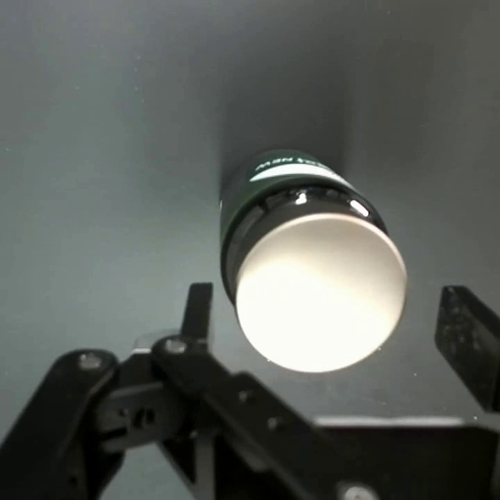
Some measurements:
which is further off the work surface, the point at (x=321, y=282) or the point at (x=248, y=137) The point at (x=321, y=282).
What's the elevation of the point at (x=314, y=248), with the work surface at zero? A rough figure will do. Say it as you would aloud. Four inches.
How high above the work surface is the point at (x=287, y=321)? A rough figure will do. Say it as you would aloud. Four inches.
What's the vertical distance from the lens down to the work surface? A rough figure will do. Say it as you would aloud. Ten inches.
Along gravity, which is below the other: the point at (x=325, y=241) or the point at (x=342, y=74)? The point at (x=342, y=74).
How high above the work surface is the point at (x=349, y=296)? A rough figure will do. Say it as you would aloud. Four inches.
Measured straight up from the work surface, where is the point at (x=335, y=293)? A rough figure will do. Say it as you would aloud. Four inches.
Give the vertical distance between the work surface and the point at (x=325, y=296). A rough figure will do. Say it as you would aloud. Four inches.
